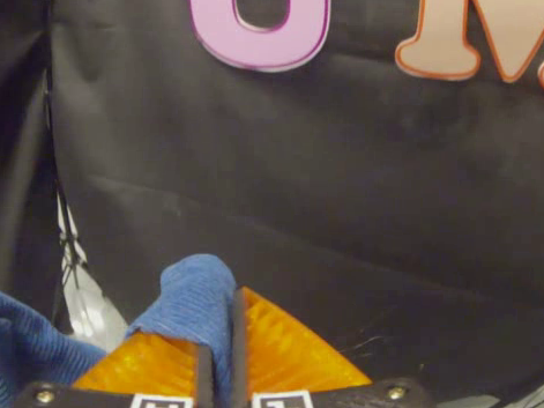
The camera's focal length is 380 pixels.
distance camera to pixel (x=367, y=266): 22.8 in
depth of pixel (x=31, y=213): 29.0 in
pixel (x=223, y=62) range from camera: 20.7 in
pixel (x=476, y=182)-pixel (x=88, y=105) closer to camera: pixel (x=476, y=182)
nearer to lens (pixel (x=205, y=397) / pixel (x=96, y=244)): pixel (x=205, y=397)
